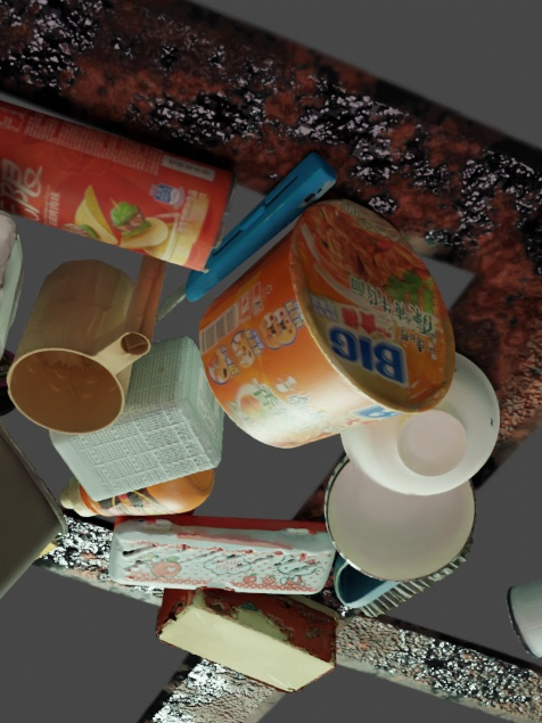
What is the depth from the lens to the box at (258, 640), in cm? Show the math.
Edge pixels: (155, 630), (336, 646)
Physical span across the line of sight ≈ 17.7 cm
Span in pixels = √((336 - 155)² + (646 - 630)²) = 182 px
Focal length ≈ 1040 px
Depth = focal length × physical span / span in pixels = 1040 × 17.7 / 182 = 101.1 cm
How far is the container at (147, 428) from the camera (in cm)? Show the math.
Edge pixels: (59, 455), (213, 392)
Physical span across the line of sight ≈ 12.9 cm
Span in pixels = √((213 - 59)² + (455 - 392)²) = 166 px
Depth = focal length × physical span / span in pixels = 1040 × 12.9 / 166 = 80.8 cm
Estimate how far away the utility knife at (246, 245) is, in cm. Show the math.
Edge pixels: (160, 319), (324, 159)
Physical span across the line of sight ≈ 15.8 cm
Span in pixels = √((324 - 160)² + (319 - 159)²) = 229 px
Depth = focal length × physical span / span in pixels = 1040 × 15.8 / 229 = 71.8 cm
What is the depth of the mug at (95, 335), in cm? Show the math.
Edge pixels: (144, 257), (74, 434)
Physical span across the line of sight ≈ 13.7 cm
Span in pixels = √((144 - 74)² + (434 - 257)²) = 190 px
Depth = focal length × physical span / span in pixels = 1040 × 13.7 / 190 = 75.0 cm
